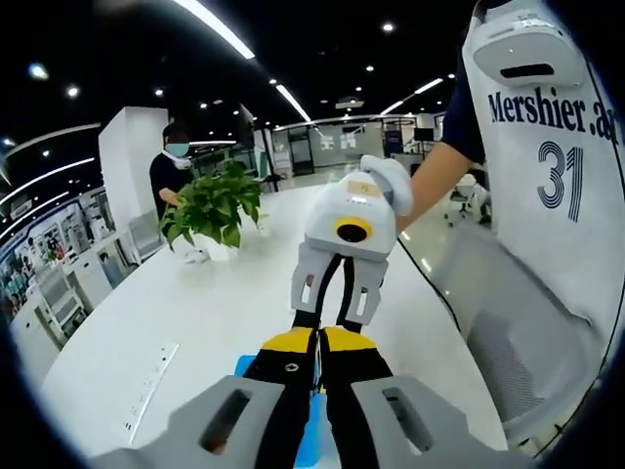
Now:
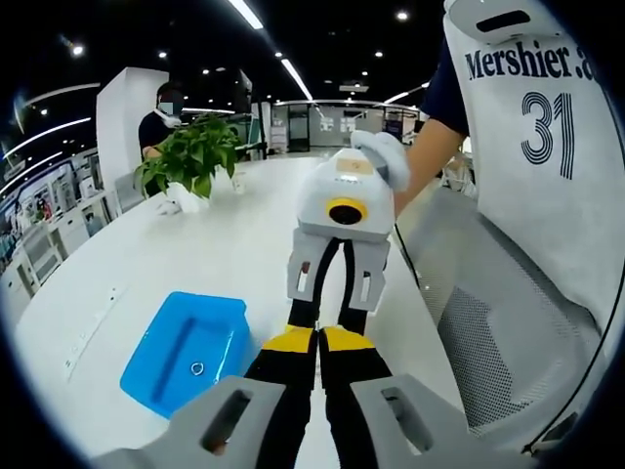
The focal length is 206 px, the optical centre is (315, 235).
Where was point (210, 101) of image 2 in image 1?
[211, 133]
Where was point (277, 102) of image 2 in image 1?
[277, 127]
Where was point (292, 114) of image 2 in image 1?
[292, 138]
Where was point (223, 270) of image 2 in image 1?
[274, 322]
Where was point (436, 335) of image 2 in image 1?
[467, 353]
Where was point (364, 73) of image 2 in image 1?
[358, 89]
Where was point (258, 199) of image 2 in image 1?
[285, 241]
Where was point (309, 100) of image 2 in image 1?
[307, 121]
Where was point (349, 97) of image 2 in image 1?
[345, 113]
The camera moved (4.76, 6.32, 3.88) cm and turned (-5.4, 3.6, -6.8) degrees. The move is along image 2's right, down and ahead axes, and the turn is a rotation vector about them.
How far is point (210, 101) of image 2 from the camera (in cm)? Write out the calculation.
Same point in image 1: (211, 133)
Lens distortion: too large to triangulate
Estimated depth ≈ 402.9 cm
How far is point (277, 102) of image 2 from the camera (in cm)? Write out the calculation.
Same point in image 1: (277, 127)
Lens distortion: too large to triangulate
Estimated depth ≈ 503.7 cm
